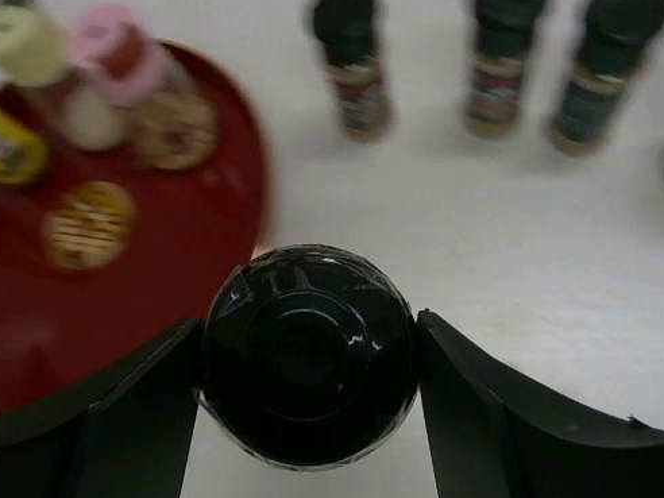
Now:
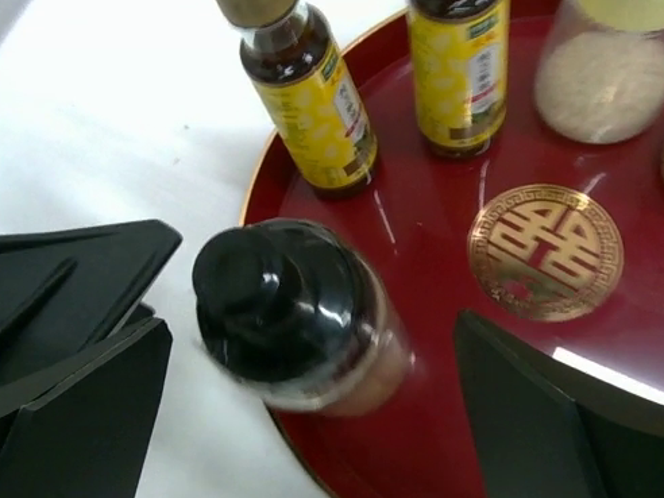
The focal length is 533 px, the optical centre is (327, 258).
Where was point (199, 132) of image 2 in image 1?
out of view
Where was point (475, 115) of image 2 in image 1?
[4, 158]
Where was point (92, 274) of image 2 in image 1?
out of view
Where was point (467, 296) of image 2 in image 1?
[52, 270]
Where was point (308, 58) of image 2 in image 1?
out of view
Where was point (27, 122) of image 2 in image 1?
out of view
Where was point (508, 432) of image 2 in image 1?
on the gripper
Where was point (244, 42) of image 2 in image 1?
out of view
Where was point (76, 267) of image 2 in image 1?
out of view
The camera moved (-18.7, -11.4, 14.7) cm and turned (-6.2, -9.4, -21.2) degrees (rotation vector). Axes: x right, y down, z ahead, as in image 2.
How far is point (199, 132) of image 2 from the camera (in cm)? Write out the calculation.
Match in image 1: out of view, so can't triangulate
Estimated depth ~ 33.5 cm
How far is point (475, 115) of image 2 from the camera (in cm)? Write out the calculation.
Match in image 1: (4, 158)
Lens distortion: small
Without the rotation = (4, 158) rotated by (6.2, 9.4, 21.2) degrees = (167, 16)
Disparity in x = 167 - 475 = -308 px
Pixels from centre = 167 - 327 = -160 px
Depth = (focal length * move right - pixels from centre * move ahead) / disparity = (533 * (-18.7) - (-160) * 14.7) / (-308) = (-9967.1 - (-2352)) / (-308) = -7615.1 / (-308) = 24.7 cm
